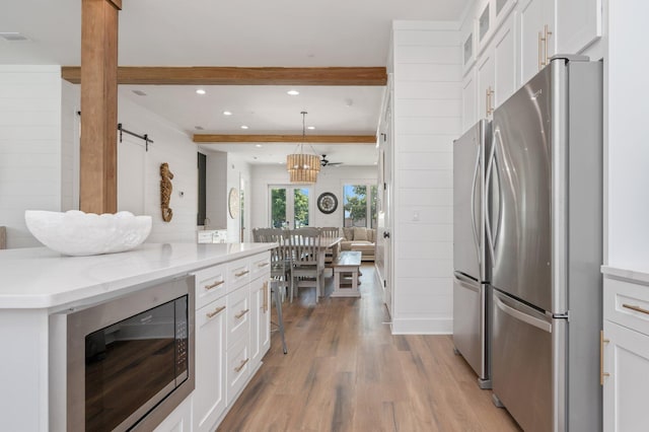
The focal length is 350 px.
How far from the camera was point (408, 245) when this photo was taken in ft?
11.2

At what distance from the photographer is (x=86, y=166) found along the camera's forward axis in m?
2.76

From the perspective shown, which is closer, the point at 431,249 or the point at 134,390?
the point at 134,390

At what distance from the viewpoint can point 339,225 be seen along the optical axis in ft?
35.3

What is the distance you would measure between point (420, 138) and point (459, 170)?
866 millimetres

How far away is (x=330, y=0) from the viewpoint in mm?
3104

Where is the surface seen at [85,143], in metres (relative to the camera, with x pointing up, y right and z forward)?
(0.57, -1.88, 2.78)

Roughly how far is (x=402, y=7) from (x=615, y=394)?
10.5 feet

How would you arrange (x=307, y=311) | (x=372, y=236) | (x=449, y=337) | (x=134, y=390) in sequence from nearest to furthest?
(x=134, y=390)
(x=449, y=337)
(x=307, y=311)
(x=372, y=236)

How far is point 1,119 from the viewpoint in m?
4.50

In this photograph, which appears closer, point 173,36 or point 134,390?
point 134,390

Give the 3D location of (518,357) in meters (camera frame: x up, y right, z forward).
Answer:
(-0.70, 0.95, 1.73)

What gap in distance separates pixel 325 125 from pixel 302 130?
0.69 metres

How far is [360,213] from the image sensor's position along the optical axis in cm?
1075

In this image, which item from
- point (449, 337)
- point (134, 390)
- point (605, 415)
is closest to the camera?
point (134, 390)

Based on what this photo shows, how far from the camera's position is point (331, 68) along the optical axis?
4.44m

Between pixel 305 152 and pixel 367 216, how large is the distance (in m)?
2.99

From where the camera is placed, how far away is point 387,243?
4.25 m

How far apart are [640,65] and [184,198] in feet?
24.4

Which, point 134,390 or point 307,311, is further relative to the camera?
point 307,311

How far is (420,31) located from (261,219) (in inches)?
335

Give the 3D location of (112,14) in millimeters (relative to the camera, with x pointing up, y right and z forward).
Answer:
(1692, -1785, 2965)

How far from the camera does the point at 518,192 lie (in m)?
1.74
